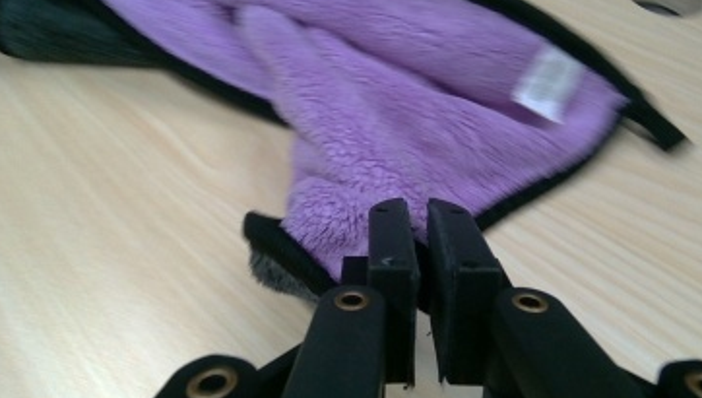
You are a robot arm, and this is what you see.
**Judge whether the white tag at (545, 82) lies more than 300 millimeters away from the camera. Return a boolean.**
False

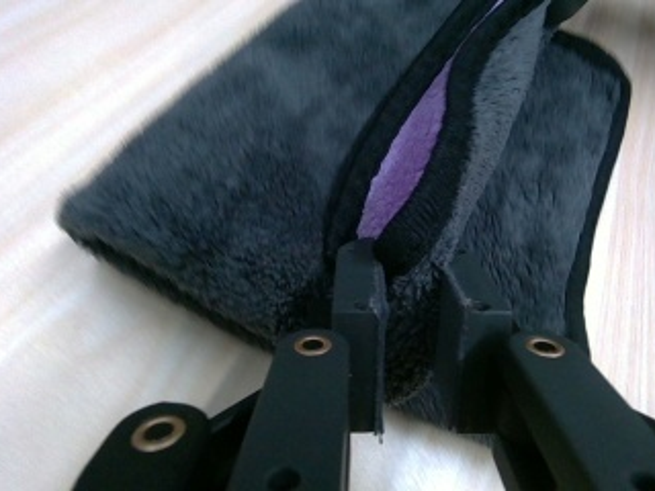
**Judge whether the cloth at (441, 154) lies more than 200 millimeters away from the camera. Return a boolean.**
False

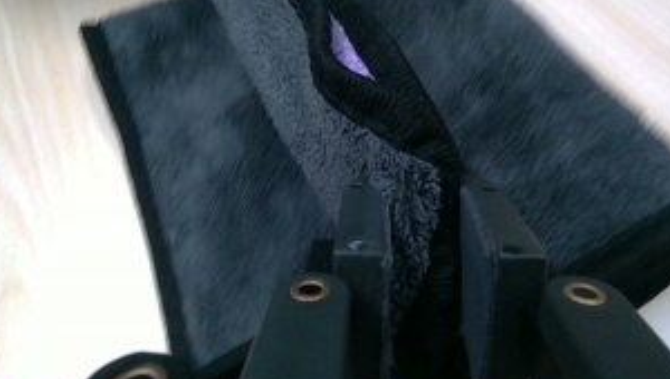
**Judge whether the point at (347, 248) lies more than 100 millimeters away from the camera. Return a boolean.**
False

